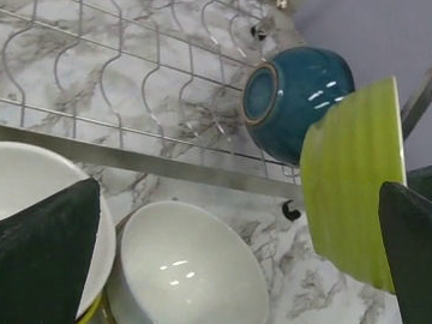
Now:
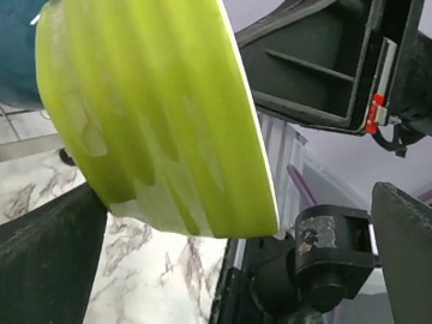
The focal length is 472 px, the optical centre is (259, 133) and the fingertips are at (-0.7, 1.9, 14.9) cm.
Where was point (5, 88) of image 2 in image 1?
[274, 140]
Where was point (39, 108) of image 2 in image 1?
[292, 164]
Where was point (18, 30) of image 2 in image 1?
[301, 101]
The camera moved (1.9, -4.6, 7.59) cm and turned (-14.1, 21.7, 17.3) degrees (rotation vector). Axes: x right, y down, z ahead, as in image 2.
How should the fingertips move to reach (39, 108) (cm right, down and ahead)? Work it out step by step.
Match in image 1: (292, 164)
Lens distortion: small
With the camera's turn undone = (292, 164) rotated by (14.1, -21.7, -17.3) degrees = (99, 62)
Parallax in x = 99 - 39 = 60 px
Pixels from centre = 99 - 259 = -160 px
Depth = (focal length * move right - pixels from centre * move ahead) / parallax = (472 * 1.9 - (-160) * 7.59) / 60 = (896.8 - (-1214.4)) / 60 = 2111.2 / 60 = 35.2 cm
Right of the camera ~ -16.6 cm
Down from the camera ~ -1.8 cm
Offset = (right, down, depth) - fingertips = (-16.6, -1.8, 35.2) - (-0.7, 1.9, 14.9) = (-15.9, -3.7, 20.3) cm
Between the fingers? no
